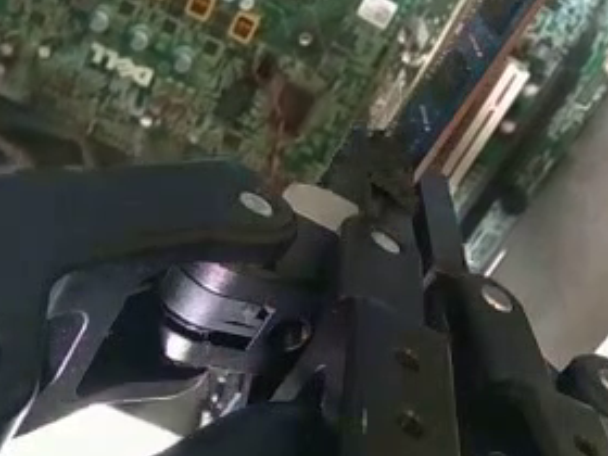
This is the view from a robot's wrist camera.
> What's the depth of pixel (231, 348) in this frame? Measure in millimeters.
111
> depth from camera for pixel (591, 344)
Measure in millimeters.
284
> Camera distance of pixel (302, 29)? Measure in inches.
13.7
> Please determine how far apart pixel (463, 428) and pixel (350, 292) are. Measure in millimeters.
22
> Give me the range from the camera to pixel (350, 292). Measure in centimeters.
10.7
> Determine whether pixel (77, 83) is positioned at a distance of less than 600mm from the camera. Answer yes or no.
yes
